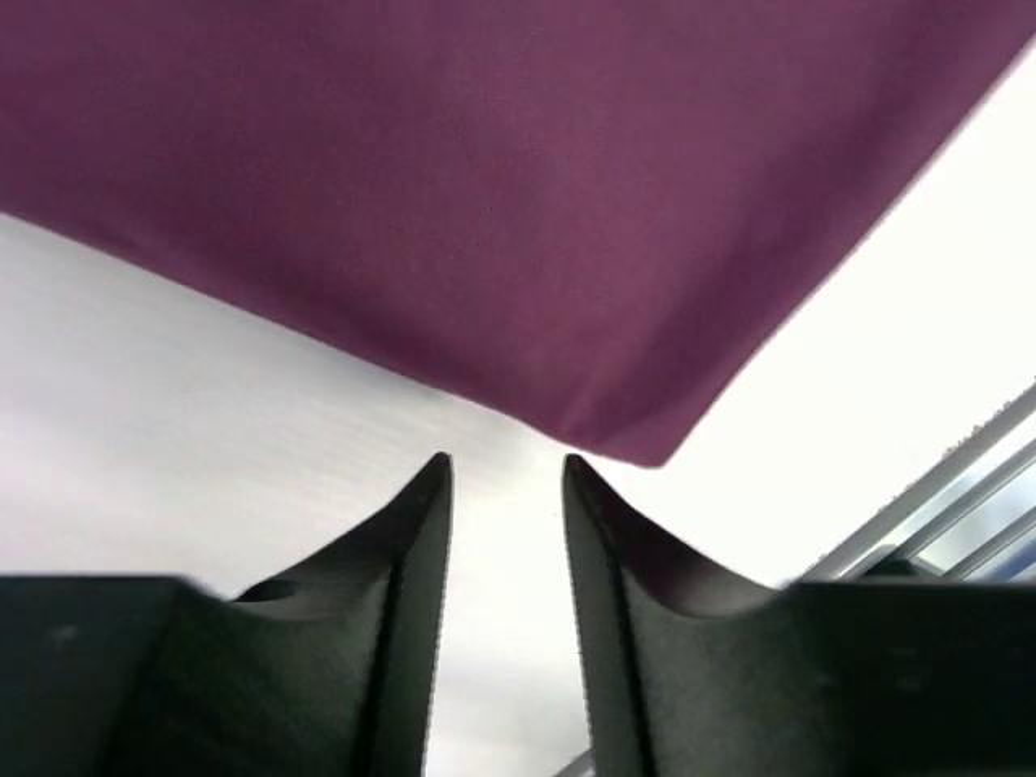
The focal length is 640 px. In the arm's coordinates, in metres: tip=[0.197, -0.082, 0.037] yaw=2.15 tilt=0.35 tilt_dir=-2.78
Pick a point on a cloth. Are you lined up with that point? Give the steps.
Cloth: pixel (556, 211)
Where the gripper would land: (499, 416)
Offset right in the picture ~ 0.013 m
Offset up in the picture ~ 0.055 m
Picture right, in the arm's axes = (cos(yaw), sin(yaw)) = (cos(2.15), sin(2.15)) = (-0.547, 0.837)
Picture up, in the arm's axes = (-sin(yaw), cos(yaw)) = (-0.837, -0.547)
Move = offset right * picture right + offset up * picture up = 0.013 * (-0.547, 0.837) + 0.055 * (-0.837, -0.547) = (-0.053, -0.019) m
New position = tip + move = (0.197, -0.082) + (-0.053, -0.019) = (0.144, -0.101) m
Distance to move = sqrt((-0.053)**2 + (-0.019)**2) = 0.056 m
Lined up (within 0.02 m)? 0.056 >= 0.02, so no
